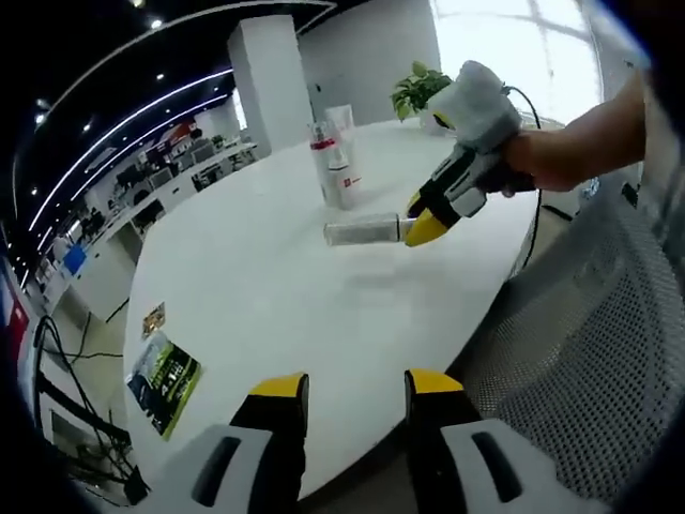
- Can you tell me which is farther away, the potted plant at [415, 89] or the white tube at [345, 129]?
(a) the white tube (b) the potted plant
- (b) the potted plant
- what's the gap in depth from the table at [268, 278] to the pump bottle at [328, 163]
(a) 2.3 inches (b) 5.1 inches (c) 11.0 inches (d) 1.1 inches
- (a) 2.3 inches
- In terms of distance from the camera, does the surface at [473, 195] exceed the surface at [240, 94]?
(a) Yes (b) No
- (b) No
- Not the pixel distance, the real one: how far is the table at [268, 278] from the potted plant at [415, 89]?
(a) 242.9 inches (b) 40.9 inches (c) 134.1 inches (d) 74.0 inches
- (b) 40.9 inches
